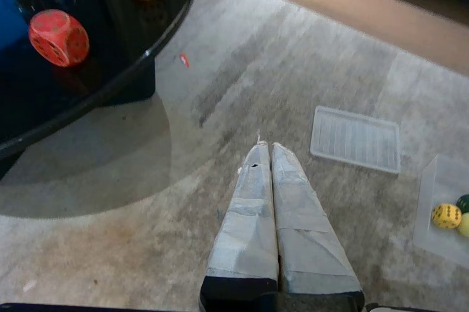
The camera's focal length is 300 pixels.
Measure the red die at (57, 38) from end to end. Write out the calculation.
Physical span ≈ 6.5 cm
Edge pixels: (44, 57), (73, 17)
Span in pixels = √((73 - 44)² + (57 - 17)²) = 49 px
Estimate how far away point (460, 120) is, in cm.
98.3
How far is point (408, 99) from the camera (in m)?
1.011
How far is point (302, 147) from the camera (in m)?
0.888
